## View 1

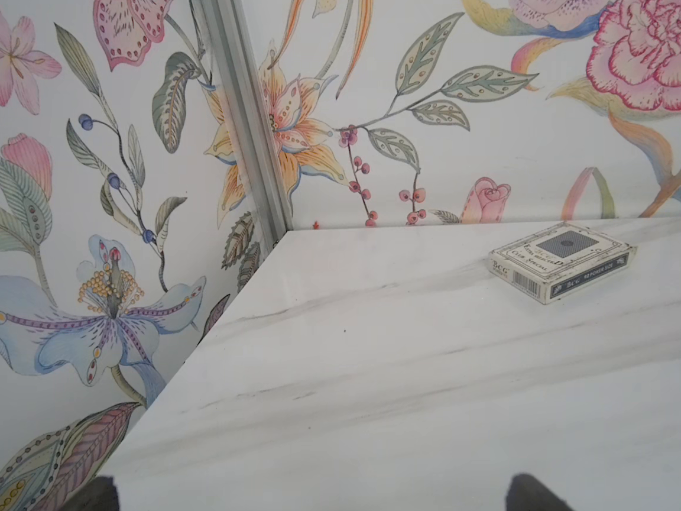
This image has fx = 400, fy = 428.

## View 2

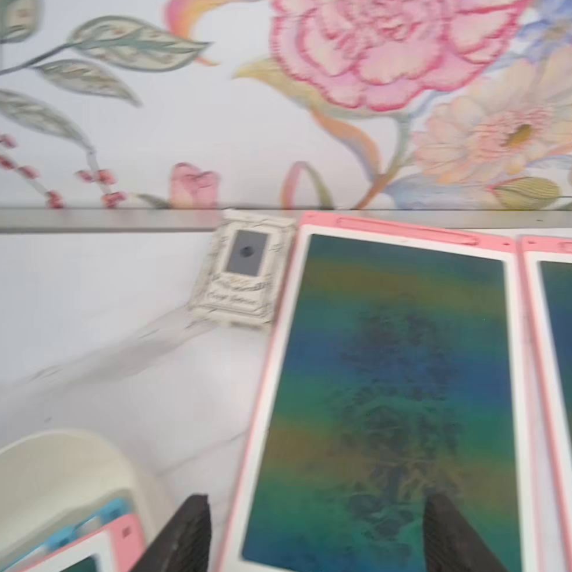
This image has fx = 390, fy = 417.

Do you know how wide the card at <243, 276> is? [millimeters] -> 64 mm or so.
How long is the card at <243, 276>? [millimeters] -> Roughly 94 mm.
